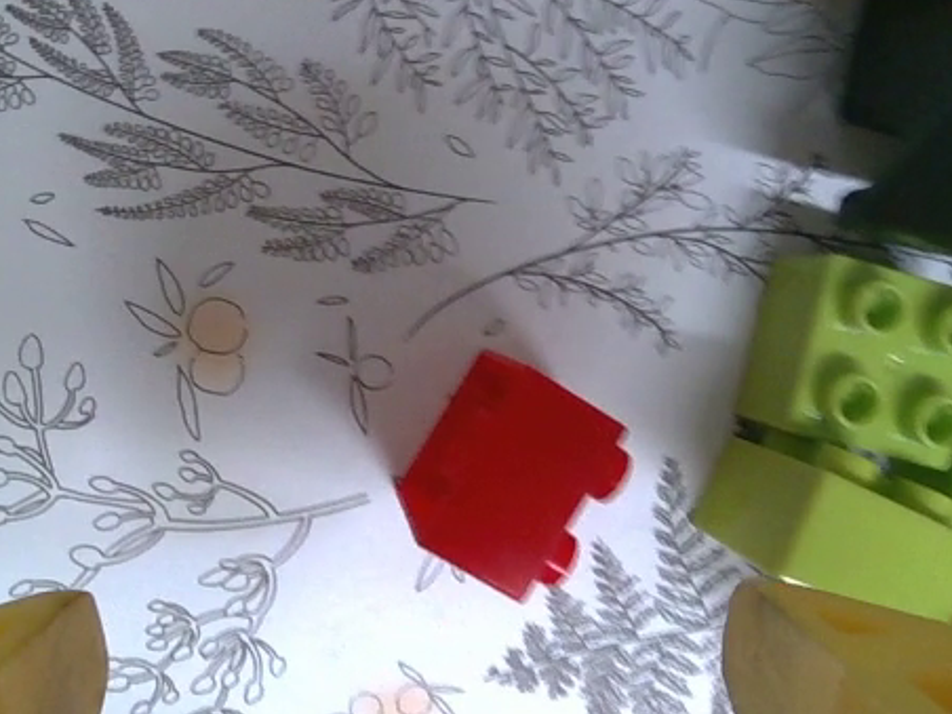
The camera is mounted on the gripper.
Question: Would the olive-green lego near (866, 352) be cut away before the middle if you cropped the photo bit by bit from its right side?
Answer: yes

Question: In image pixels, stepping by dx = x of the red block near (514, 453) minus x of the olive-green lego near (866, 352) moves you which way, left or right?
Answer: left

